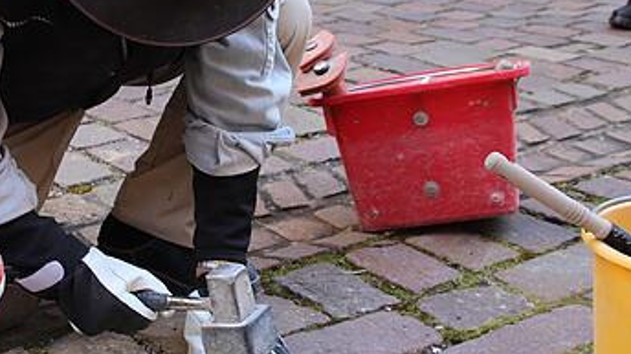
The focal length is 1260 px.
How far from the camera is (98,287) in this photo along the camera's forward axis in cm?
233

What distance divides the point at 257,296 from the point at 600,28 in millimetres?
3157

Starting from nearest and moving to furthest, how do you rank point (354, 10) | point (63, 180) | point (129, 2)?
point (129, 2) < point (63, 180) < point (354, 10)

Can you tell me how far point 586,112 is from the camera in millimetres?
4411

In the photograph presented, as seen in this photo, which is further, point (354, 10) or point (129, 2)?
point (354, 10)

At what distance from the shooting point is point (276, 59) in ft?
8.85

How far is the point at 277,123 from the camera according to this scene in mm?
2687

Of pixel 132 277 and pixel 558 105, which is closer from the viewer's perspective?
pixel 132 277

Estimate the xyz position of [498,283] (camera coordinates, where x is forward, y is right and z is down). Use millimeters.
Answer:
(3091, 442, 258)

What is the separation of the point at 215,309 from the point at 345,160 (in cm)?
88

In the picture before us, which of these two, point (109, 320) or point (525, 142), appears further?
point (525, 142)

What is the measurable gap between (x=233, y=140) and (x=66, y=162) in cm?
134

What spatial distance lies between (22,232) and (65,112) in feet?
1.64

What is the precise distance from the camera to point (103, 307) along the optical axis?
2340mm

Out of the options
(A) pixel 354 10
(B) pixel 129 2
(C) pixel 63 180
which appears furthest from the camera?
(A) pixel 354 10

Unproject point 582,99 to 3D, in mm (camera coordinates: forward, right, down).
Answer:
(4536, 950, -276)

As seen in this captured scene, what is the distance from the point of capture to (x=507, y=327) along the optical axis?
9.41ft

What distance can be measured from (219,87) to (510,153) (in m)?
0.97

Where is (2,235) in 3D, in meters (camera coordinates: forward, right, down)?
(2.35, -0.59, 0.11)

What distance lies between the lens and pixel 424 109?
3163 millimetres

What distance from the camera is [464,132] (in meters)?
3.18

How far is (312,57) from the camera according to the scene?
3.15m

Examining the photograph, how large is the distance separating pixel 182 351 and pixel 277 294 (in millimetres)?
370
